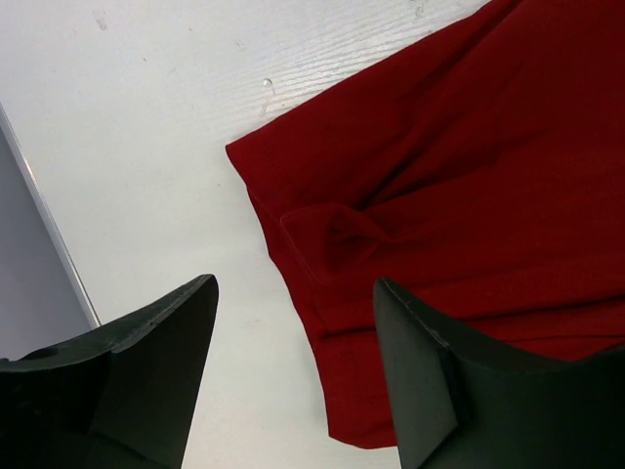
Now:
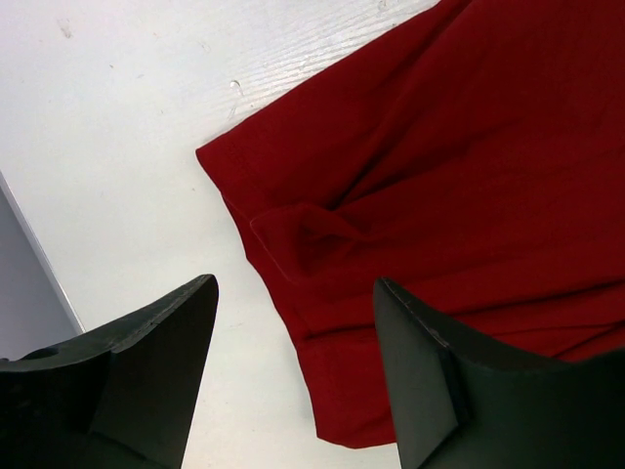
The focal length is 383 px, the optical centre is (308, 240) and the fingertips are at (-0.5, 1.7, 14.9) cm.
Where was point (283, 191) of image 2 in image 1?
[311, 190]
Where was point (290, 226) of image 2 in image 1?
[318, 225]
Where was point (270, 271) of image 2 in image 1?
[291, 269]
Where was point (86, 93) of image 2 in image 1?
[117, 84]
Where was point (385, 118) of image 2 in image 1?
[418, 122]
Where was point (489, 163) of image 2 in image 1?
[519, 171]
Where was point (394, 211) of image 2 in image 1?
[421, 214]
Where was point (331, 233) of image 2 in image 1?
[358, 233]
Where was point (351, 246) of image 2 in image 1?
[375, 247]
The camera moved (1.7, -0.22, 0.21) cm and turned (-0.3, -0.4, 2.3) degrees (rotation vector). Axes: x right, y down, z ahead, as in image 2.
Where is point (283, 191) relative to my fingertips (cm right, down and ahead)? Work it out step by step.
Match in image 1: (311, 190)
Lens distortion: small
Corrected for the turn = (311, 190) rotated by (0.3, 0.4, -2.3) degrees = (312, 188)
Shift in x = 312 - 283 = 29 px
Pixels from centre = 312 - 308 = 4 px
Depth = (focal length * move right - pixels from centre * move ahead) / shift = (383 * 1.7 - 4 * 0.21) / 29 = (651.1 - 0.84) / 29 = 650.26 / 29 = 22.4 cm
Right of the camera = (x - centre x) * depth / focal length = (283 - 308) * 22.4 / 383 = -1.5 cm
Down from the camera = (y - centre y) * depth / focal length = (191 - 240) * 22.4 / 383 = -2.9 cm
From the fingertips = (right, down, depth) - fingertips = (-1.5, -2.9, 22.4) - (-0.5, 1.7, 14.9) = (-1.0, -4.6, 7.5) cm
Between the fingers? no
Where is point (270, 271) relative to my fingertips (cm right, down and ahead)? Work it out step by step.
Match in image 1: (291, 269)
Lens distortion: small
Corrected for the turn = (291, 269) rotated by (0.3, 0.4, -2.3) degrees = (295, 268)
Shift in x = 295 - 270 = 25 px
Pixels from centre = 295 - 308 = -13 px
Depth = (focal length * move right - pixels from centre * move ahead) / shift = (383 * 1.7 - (-13) * 0.21) / 25 = (651.1 - (-2.73)) / 25 = 653.83 / 25 = 26.2 cm
Right of the camera = (x - centre x) * depth / focal length = (270 - 308) * 26.2 / 383 = -2.6 cm
Down from the camera = (y - centre y) * depth / focal length = (271 - 240) * 26.2 / 383 = 2.1 cm
From the fingertips = (right, down, depth) - fingertips = (-2.6, 2.1, 26.2) - (-0.5, 1.7, 14.9) = (-2.1, 0.4, 11.3) cm
Between the fingers? no
